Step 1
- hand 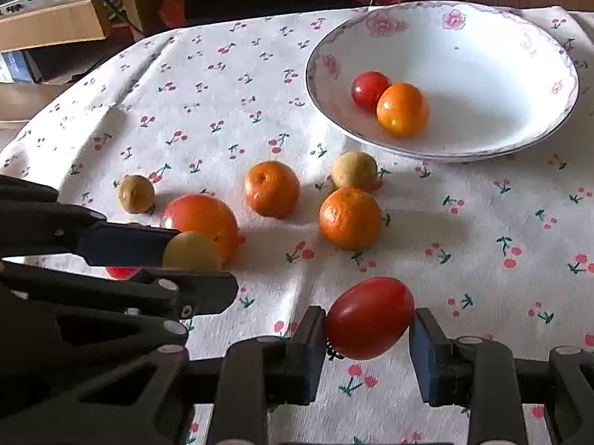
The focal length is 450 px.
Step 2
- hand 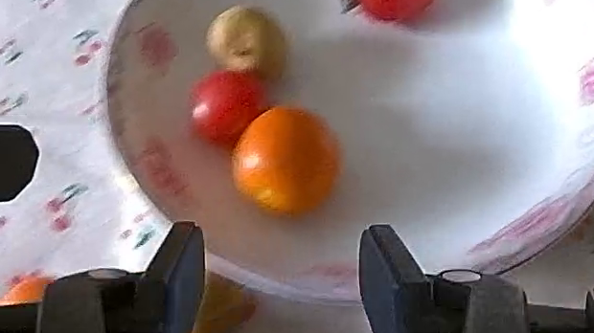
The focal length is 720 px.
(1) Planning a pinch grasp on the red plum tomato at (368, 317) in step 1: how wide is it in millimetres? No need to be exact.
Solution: 29 mm
